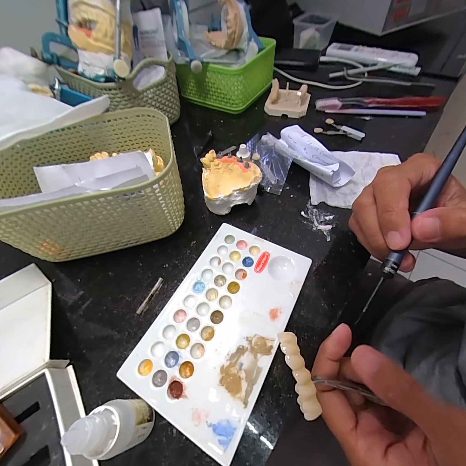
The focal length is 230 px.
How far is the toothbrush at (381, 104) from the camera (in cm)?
35.5
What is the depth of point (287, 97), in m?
0.34
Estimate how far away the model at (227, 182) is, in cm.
25.1
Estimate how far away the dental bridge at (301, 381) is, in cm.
13.0
